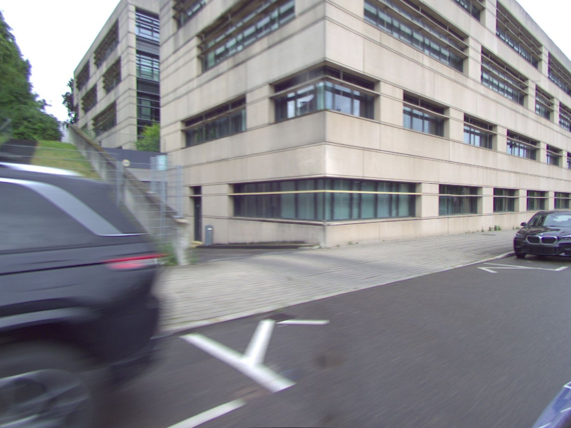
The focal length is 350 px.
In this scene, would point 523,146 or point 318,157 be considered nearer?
point 318,157

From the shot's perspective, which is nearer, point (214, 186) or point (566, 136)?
point (214, 186)

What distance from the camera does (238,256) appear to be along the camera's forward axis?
10.9 meters

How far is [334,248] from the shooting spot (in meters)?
12.6

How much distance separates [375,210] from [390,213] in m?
1.10

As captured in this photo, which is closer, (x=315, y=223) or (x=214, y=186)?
(x=315, y=223)

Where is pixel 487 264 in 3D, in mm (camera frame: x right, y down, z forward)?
(5736, 1381, 10008)

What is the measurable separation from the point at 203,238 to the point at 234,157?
18.0ft

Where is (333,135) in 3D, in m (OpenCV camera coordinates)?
(1.84, -2.89, 13.48)

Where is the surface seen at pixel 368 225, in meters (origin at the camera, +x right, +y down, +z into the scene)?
(3.53, 0.48, 15.02)

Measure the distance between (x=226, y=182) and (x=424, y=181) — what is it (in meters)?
10.2

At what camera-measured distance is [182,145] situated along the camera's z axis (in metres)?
23.3

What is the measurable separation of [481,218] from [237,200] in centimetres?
1545

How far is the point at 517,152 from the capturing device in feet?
91.9

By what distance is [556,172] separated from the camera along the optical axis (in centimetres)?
3347

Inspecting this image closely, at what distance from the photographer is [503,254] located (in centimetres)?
1197

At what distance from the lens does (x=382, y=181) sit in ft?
55.0

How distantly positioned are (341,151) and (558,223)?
7.77m

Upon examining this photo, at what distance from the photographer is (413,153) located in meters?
17.1

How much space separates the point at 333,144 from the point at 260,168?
4294 millimetres

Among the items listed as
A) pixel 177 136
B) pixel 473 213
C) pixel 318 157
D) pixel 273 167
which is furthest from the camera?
pixel 177 136

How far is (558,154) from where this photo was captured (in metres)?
36.2

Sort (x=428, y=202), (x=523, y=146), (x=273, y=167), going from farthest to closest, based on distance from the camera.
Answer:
(x=523, y=146) → (x=428, y=202) → (x=273, y=167)
